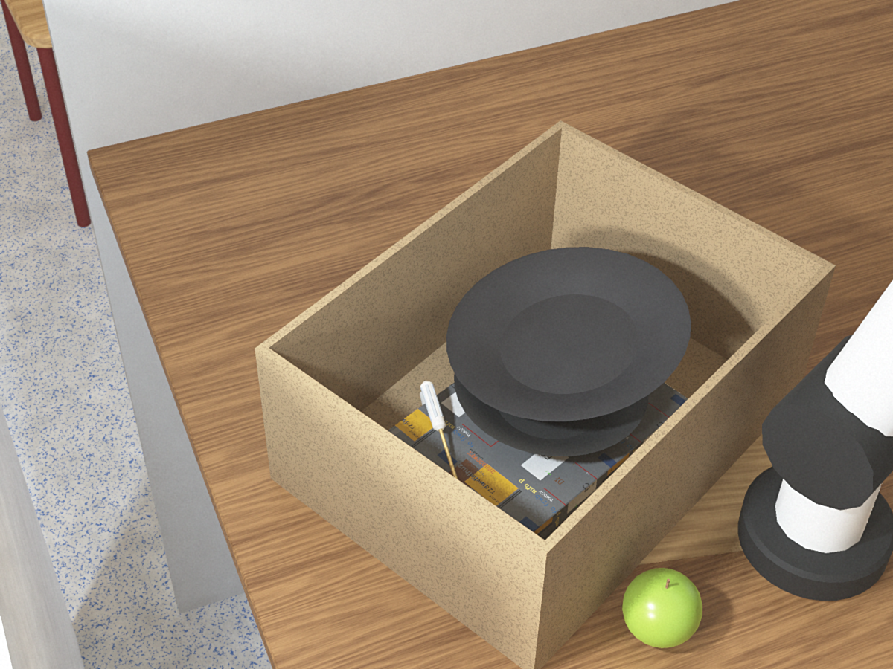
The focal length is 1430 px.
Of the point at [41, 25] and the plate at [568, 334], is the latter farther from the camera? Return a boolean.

false

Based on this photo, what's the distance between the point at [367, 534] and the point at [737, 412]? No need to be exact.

0.3 m

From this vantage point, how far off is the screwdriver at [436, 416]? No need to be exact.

1.2 m

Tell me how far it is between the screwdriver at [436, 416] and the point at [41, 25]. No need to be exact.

1.7 m

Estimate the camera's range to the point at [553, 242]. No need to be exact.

1.5 m

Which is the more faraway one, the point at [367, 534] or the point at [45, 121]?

the point at [45, 121]

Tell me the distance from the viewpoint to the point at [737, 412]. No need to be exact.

1.2 m

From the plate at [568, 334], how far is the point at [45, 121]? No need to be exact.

2.2 m

